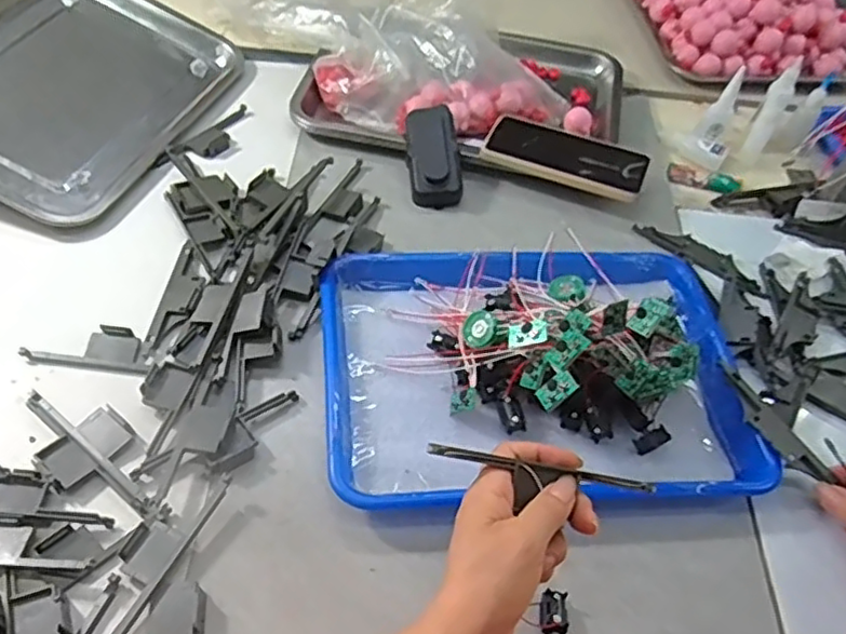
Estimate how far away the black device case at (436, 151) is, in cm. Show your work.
Endpoints: (426, 107), (440, 209)
Physical size ≈ 10.3 cm
Apparent size = √((440 - 426)² + (209 - 107)²) = 103 px
Focal length ≈ 690 px
Distance from the camera = focal length · physical size / apparent size = 690 · 10.3 / 103 = 69.0 cm
